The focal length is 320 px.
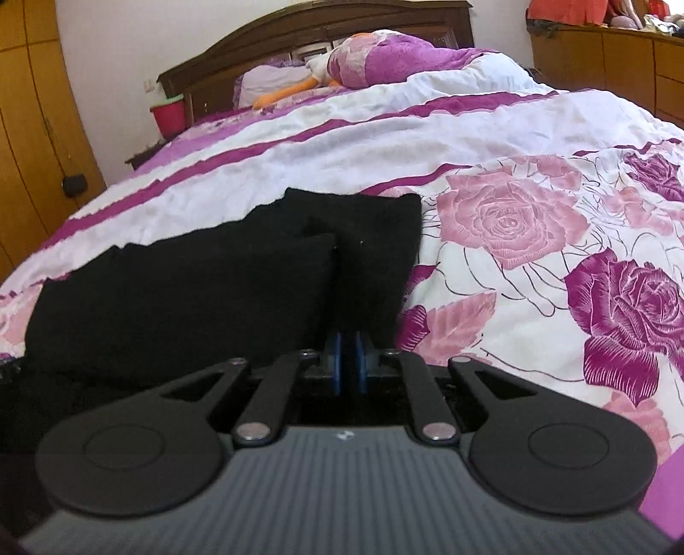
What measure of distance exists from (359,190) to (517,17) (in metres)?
2.35

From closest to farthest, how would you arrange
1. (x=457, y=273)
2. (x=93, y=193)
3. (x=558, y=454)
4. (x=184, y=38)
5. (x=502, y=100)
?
1. (x=558, y=454)
2. (x=457, y=273)
3. (x=502, y=100)
4. (x=184, y=38)
5. (x=93, y=193)

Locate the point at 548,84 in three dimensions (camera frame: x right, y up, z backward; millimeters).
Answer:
(1366, 1220, -1582)

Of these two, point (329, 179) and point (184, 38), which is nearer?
point (329, 179)

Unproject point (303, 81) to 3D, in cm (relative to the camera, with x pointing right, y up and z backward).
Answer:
(-21.9, 92.1, -140.8)

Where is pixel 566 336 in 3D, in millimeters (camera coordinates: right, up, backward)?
(100, -33, -117)

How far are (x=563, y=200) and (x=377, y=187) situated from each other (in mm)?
160

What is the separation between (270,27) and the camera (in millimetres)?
1549

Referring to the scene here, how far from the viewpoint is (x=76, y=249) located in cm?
38.3

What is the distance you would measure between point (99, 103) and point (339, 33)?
193.6 cm

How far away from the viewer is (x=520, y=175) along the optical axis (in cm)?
23.4

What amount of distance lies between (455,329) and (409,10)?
2.14 meters

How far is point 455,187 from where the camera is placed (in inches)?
9.37

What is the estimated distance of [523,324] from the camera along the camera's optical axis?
0.13 meters

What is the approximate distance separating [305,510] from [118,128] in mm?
2797

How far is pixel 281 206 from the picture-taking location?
0.28 metres

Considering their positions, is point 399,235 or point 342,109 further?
point 342,109

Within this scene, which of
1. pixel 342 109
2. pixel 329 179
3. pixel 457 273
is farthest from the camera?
pixel 342 109

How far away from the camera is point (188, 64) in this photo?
1629 mm

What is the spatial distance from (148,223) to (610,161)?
56.1cm

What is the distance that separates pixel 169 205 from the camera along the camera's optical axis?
0.38m

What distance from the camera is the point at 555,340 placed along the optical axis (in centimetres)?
11.7
